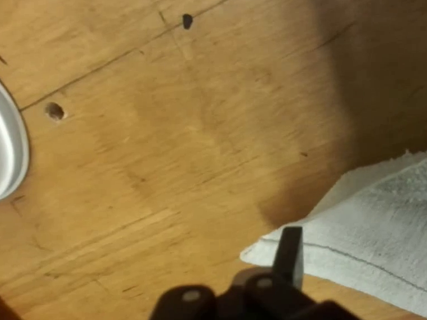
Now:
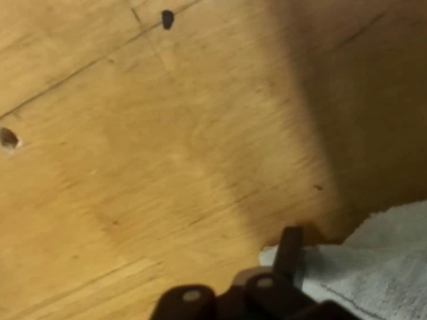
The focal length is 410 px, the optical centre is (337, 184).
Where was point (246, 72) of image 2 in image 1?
[248, 64]
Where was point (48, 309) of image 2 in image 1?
[86, 249]
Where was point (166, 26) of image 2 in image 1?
[186, 26]
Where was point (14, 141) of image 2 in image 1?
[60, 114]
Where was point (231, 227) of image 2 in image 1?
[236, 185]
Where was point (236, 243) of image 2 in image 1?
[239, 197]
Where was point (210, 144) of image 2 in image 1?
[219, 119]
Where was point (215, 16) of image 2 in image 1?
[224, 20]
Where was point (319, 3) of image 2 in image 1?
[305, 13]
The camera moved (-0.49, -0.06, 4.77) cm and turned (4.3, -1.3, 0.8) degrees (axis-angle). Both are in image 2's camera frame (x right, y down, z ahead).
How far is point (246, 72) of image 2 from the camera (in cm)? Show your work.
Same point in image 1: (248, 64)
Lens distortion: small
Without the rotation = (248, 64) rotated by (-4.3, 1.3, -0.8) degrees = (258, 98)
Parallax in y = 98 - 72 = 26 px
Pixels from centre = 98 - 184 = -86 px
Depth = (focal length * move down - pixels from centre * move ahead) / parallax = (410 * (-0.06) - (-86) * 4.77) / 26 = (-24.6 - (-410.22)) / 26 = 385.62 / 26 = 14.8 cm
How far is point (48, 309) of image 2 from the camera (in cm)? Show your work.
Same point in image 1: (86, 249)
Lens distortion: small
Without the rotation = (86, 249) rotated by (-4.3, 1.3, -0.8) degrees = (96, 283)
Parallax in x = 96 - 48 = 48 px
Pixels from centre = 96 - 337 = -241 px
Depth = (focal length * move right - pixels from centre * move ahead) / parallax = (410 * (-0.49) - (-241) * 4.77) / 48 = (-200.9 - (-1149.57)) / 48 = 948.67 / 48 = 19.8 cm
